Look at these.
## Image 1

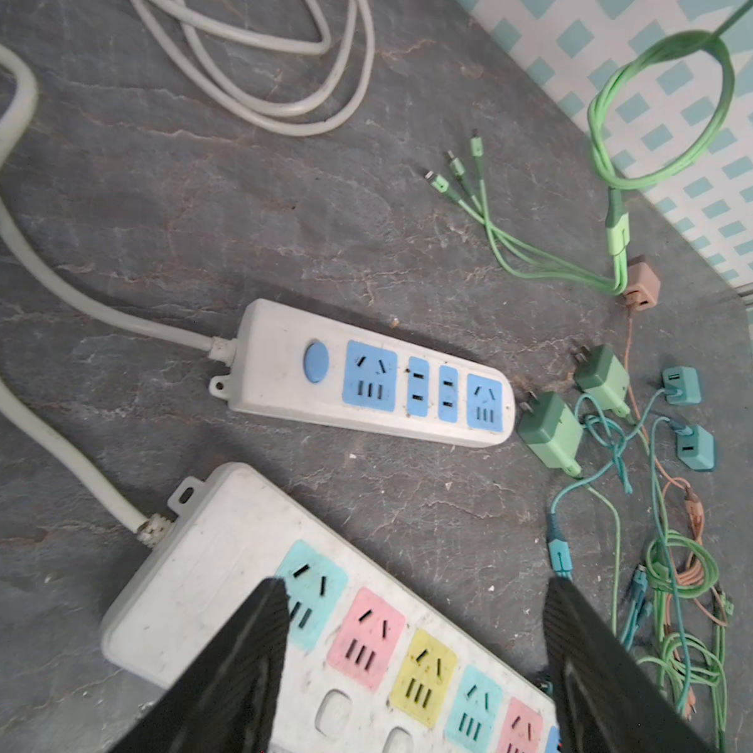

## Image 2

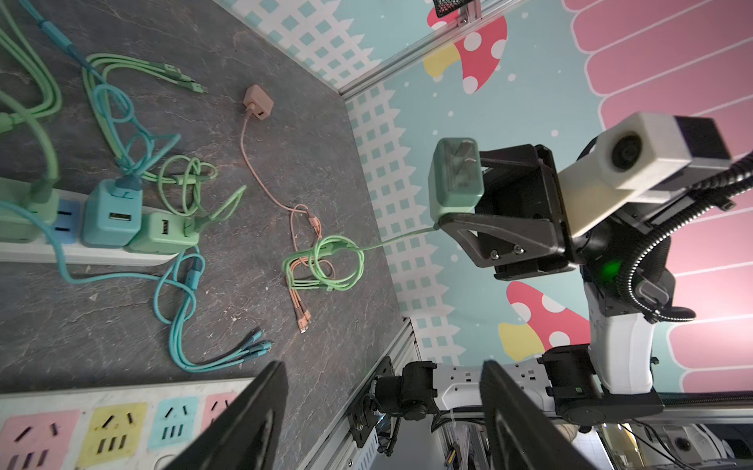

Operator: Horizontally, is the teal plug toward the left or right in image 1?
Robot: right
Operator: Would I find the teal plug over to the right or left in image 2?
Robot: left
